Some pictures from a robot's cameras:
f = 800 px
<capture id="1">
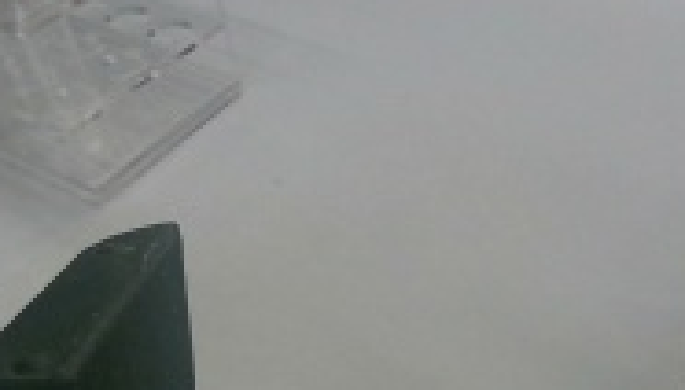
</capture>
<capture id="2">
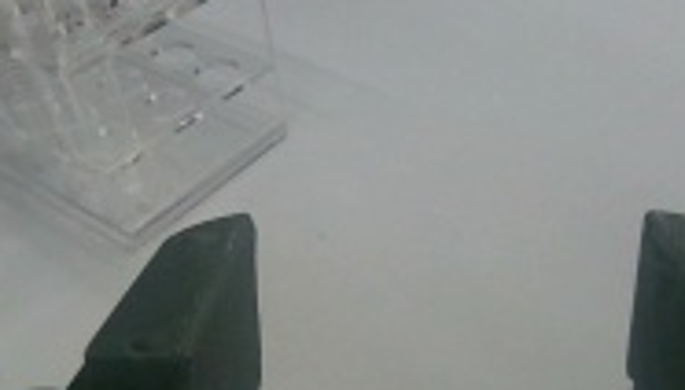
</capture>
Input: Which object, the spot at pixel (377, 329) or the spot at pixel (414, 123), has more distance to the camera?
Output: the spot at pixel (414, 123)
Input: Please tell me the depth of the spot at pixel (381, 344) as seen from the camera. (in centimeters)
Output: 23.8 cm
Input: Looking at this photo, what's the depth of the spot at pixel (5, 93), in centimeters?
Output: 28.7 cm
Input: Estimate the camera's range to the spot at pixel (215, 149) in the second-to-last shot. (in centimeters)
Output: 31.4 cm
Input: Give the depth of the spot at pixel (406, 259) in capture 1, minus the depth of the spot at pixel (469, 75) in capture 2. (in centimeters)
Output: -8.7 cm
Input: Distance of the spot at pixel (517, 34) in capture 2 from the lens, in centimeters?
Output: 36.6 cm
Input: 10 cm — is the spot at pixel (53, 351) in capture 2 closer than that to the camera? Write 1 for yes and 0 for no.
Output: 0
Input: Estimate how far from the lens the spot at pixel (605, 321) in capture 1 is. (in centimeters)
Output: 23.0 cm
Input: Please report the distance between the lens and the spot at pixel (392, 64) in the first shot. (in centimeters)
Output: 34.4 cm
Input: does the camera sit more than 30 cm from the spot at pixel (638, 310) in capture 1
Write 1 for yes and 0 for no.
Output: 0
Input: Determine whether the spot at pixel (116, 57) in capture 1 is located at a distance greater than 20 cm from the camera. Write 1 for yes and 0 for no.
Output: 1
